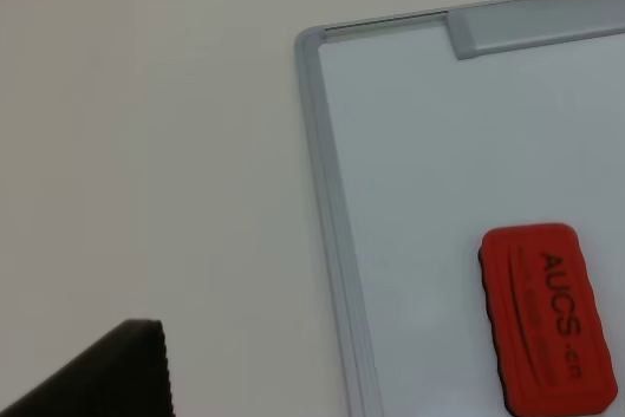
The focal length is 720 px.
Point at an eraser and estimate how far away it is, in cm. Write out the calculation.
Pixel: (547, 318)
Edge pixels: (529, 226), (565, 416)
Apparent size = √((565 − 529)² + (416 − 226)²) = 193 px
True size ≈ 10.1 cm
Depth = focal length × true size ÷ apparent size = 720 × 10.1 ÷ 193 = 37.7 cm
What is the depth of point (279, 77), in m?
0.488
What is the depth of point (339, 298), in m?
0.401
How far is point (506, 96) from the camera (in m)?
0.474
